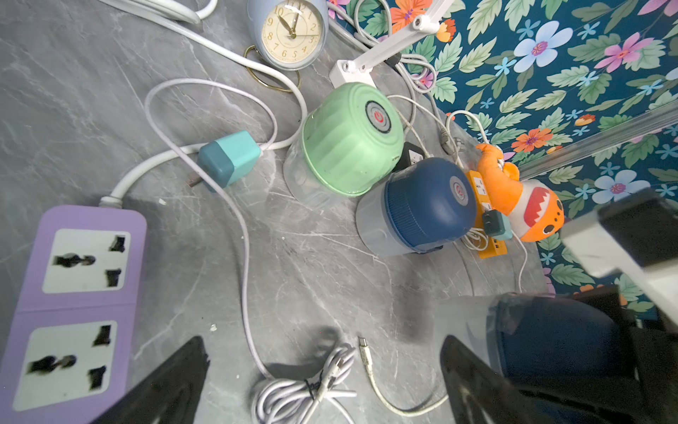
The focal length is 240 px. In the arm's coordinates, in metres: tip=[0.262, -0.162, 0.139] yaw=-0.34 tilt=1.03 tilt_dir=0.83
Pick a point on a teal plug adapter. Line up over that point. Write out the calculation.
Teal plug adapter: at (227, 158)
Where the gripper would land: (241, 339)
Error right in the image ≈ -0.041 m
Error up in the image ≈ 0.123 m
Image right, in the arm's axes = (cos(yaw), sin(yaw)) = (cos(-0.34), sin(-0.34)) = (0.943, -0.333)
Image up, in the arm's axes = (-sin(yaw), cos(yaw)) = (0.333, 0.943)
Move = error right · image right + error up · image up = -0.041 · (0.943, -0.333) + 0.123 · (0.333, 0.943) = (0.002, 0.130) m
New position = tip + move = (0.262, -0.162) + (0.002, 0.130) = (0.264, -0.032) m
Length of the move = √(0.002² + 0.130²) = 0.130 m
Lined up before moving (within 0.02 m)? 0.130 ≥ 0.02, so no
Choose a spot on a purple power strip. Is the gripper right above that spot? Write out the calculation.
Purple power strip: at (73, 294)
Where the gripper would land: (241, 339)
Error right in the image ≈ -0.101 m
Error up in the image ≈ 0.023 m
Image right, in the arm's axes = (cos(yaw), sin(yaw)) = (cos(-0.34), sin(-0.34)) = (0.943, -0.333)
Image up, in the arm's axes = (-sin(yaw), cos(yaw)) = (0.333, 0.943)
Move = error right · image right + error up · image up = -0.101 · (0.943, -0.333) + 0.023 · (0.333, 0.943) = (-0.088, 0.055) m
New position = tip + move = (0.262, -0.162) + (-0.088, 0.055) = (0.174, -0.107) m
Length of the move = √((-0.088)² + 0.055²) = 0.104 m
Lined up (within 0.02 m)? 0.104 ≥ 0.02, so no
